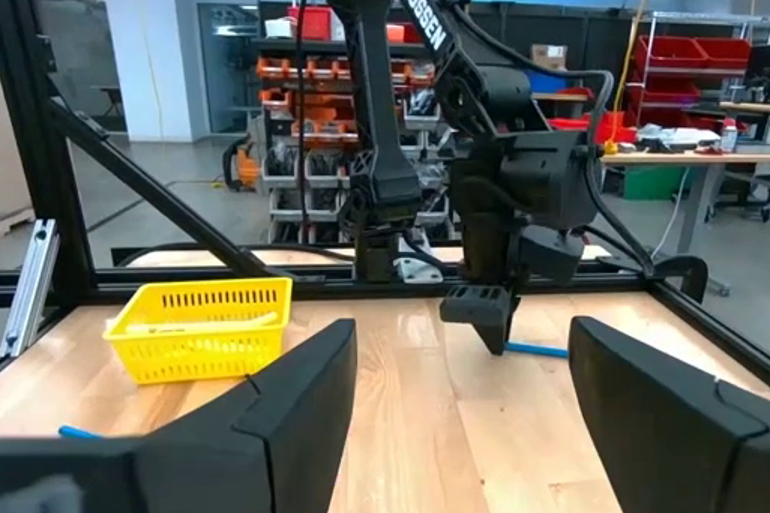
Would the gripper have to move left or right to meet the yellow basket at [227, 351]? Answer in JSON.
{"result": "left"}
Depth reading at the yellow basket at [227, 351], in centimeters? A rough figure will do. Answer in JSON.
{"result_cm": 44}
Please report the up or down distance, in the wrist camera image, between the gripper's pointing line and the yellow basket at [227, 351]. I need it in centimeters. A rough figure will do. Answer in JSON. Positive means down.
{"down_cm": 18}
